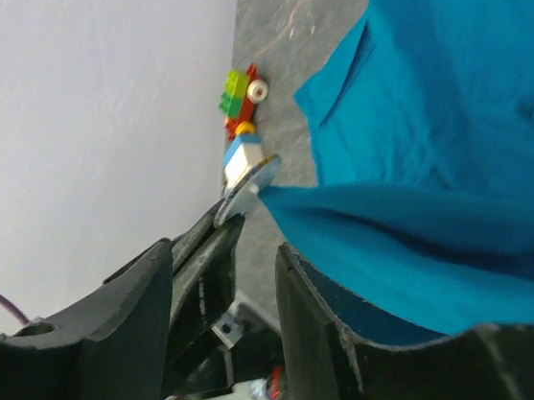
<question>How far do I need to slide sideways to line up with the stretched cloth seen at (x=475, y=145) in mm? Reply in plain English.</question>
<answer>187 millimeters to the right.</answer>
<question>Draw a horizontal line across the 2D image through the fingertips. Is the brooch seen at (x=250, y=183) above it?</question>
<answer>Yes.</answer>
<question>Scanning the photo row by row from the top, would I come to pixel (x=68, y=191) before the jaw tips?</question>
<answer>Yes.</answer>
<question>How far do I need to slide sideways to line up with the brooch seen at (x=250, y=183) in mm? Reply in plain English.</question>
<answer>11 millimeters to the right.</answer>
